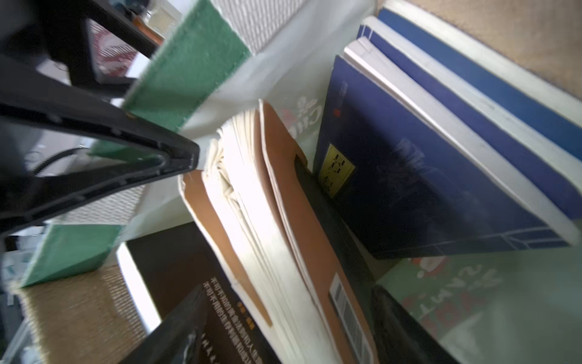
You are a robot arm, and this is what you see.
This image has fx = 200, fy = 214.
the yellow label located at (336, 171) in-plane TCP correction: 1.8 in right and 0.1 in up.
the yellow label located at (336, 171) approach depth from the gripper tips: 4.9 in.
